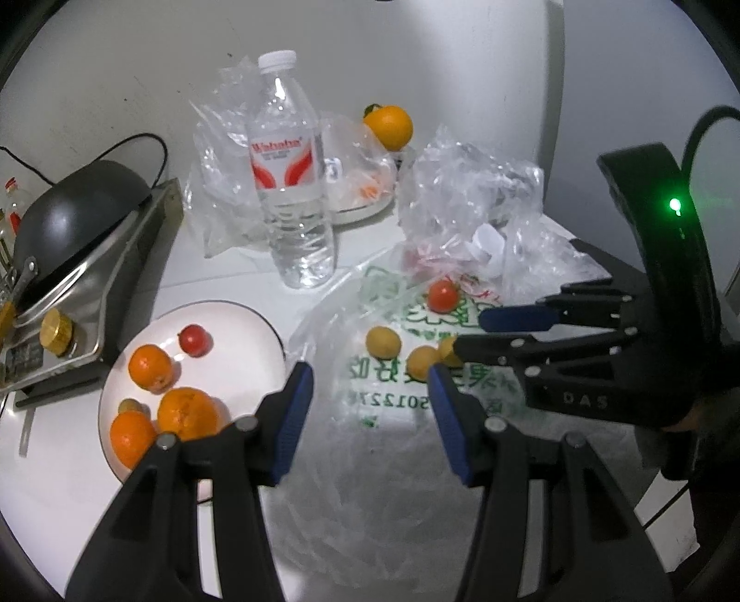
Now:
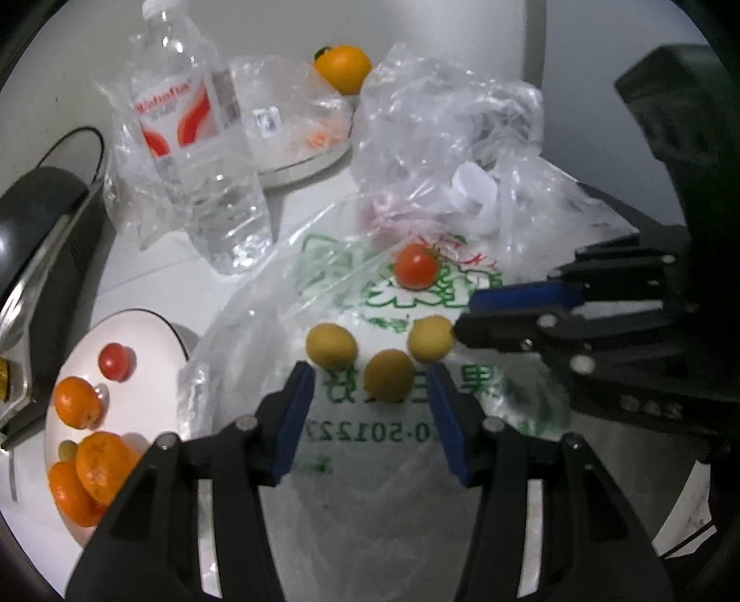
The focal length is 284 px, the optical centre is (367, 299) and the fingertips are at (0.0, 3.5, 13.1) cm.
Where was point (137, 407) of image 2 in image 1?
[213, 378]
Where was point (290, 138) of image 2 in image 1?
[349, 187]
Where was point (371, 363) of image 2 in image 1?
[410, 356]
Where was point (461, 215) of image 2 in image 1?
[477, 262]
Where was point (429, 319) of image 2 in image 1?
[449, 333]
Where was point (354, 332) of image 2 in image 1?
[400, 334]
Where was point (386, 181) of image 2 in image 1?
[426, 234]
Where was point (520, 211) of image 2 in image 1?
[520, 262]
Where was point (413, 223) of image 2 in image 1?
[444, 265]
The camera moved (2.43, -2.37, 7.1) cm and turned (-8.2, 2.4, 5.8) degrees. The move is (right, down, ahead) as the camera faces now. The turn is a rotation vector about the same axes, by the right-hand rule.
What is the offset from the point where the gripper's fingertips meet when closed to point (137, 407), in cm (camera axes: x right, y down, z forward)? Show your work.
Match in image 1: (213, 378)
Lens distortion: too large to triangulate
Depth by eye: about 13.0 cm
Right of the camera: about -15.2 cm
Down from the camera: about 7.1 cm
Offset = (right, down, depth) - fingertips = (-15.2, 7.1, 13.0) - (0.0, 3.5, 13.1) = (-15.2, 3.6, -0.1) cm
Between the fingers? no
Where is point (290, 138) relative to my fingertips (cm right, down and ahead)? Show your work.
Match in image 1: (349, 187)
Lens distortion: too large to triangulate
Depth by eye: about 24.4 cm
Right of the camera: about -7.8 cm
Down from the camera: about -16.1 cm
Offset = (right, down, depth) - fingertips = (-7.8, -16.1, 24.4) - (0.0, 3.5, 13.1) = (-7.8, -19.6, 11.3) cm
Between the fingers? no
